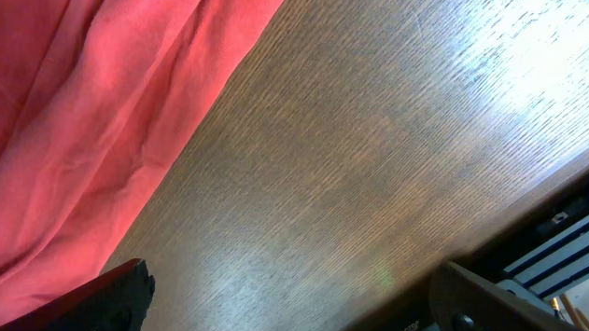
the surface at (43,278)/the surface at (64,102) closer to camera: surface at (64,102)
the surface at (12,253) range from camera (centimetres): 21
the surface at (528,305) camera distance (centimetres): 7
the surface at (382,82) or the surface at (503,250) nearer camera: surface at (382,82)
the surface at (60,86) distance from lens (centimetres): 16
